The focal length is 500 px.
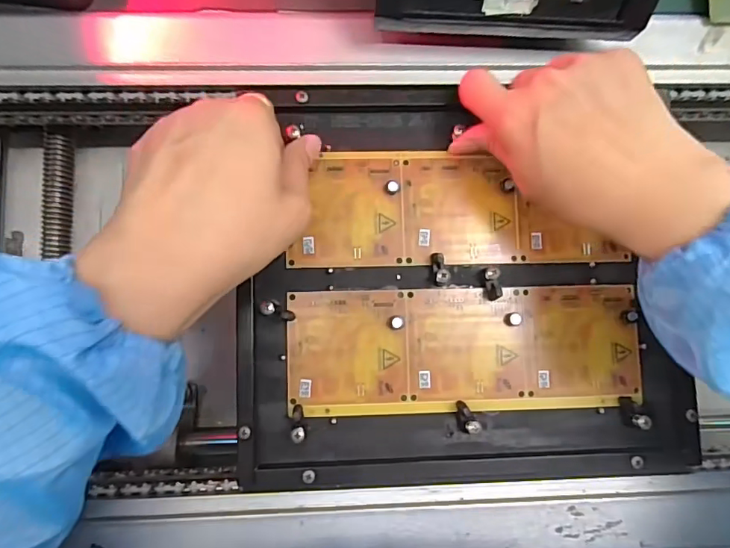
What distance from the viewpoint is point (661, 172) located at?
224mm

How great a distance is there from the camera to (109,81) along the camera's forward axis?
0.305m

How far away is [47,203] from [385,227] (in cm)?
25.5

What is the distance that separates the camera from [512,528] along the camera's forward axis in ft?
0.932

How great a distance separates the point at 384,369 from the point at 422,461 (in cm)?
5.8

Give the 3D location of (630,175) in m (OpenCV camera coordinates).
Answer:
(0.123, -0.046, 0.229)

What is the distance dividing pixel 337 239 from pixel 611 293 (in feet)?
0.568

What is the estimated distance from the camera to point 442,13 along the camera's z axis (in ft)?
0.901

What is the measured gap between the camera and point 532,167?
0.252 metres

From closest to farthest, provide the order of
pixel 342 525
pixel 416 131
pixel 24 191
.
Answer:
pixel 342 525
pixel 416 131
pixel 24 191

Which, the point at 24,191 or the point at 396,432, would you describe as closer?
the point at 396,432

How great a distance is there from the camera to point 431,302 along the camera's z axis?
303mm

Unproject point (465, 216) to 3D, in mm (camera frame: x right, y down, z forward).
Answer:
(62, -36, 308)

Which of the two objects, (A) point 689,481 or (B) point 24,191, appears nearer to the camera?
(A) point 689,481

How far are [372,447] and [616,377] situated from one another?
0.509 ft

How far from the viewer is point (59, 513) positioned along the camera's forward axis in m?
0.200

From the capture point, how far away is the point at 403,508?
0.286m

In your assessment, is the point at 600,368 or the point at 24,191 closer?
the point at 600,368

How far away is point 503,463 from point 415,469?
54 mm

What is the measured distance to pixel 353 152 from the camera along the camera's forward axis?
308 millimetres

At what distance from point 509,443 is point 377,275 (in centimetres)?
12.8

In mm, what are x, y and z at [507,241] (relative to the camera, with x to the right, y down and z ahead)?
(89, -20, 308)

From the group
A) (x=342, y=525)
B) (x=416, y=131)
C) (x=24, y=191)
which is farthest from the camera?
(x=24, y=191)
